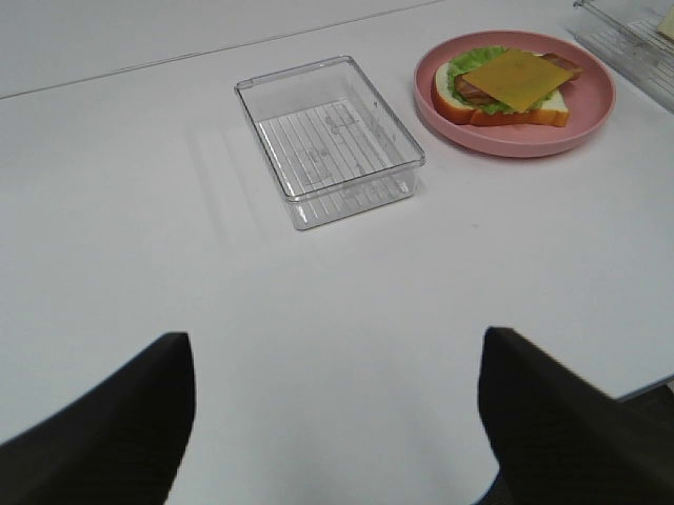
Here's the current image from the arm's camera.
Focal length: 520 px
**To move the sandwich farther from the frame's centre, would a left or right pan of the camera help?**
Left

**If the left and right halves of the photo were swapped, would the sandwich end up in the left half?**
Yes

**Should a person facing the camera turn right to look at the lettuce?**
No

